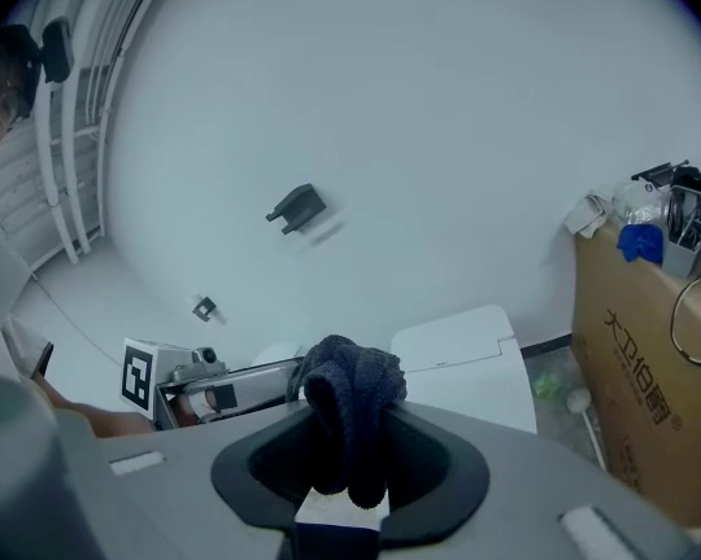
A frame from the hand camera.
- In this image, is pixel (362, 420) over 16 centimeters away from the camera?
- no
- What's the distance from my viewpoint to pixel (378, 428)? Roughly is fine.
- Somewhere near 8 centimeters.
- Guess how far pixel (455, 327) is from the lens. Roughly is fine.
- That's 59 centimeters.
